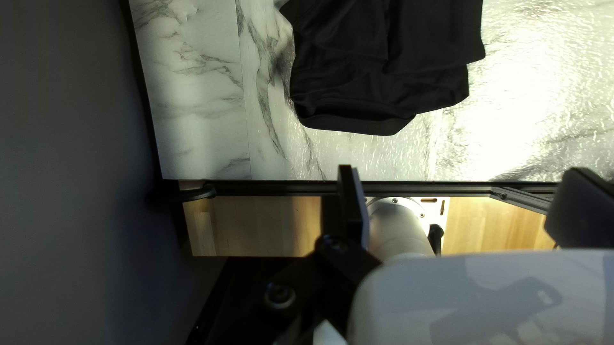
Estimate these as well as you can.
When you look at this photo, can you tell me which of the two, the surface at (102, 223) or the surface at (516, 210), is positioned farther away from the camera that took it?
The surface at (516, 210).
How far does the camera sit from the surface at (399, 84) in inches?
19.9 in.
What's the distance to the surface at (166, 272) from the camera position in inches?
26.2 in.
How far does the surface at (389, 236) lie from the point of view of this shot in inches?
19.3 in.
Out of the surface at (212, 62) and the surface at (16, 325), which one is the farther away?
The surface at (212, 62).
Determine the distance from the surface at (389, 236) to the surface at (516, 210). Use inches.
10.4 in.
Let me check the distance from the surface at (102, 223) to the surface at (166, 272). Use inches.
8.6 in.
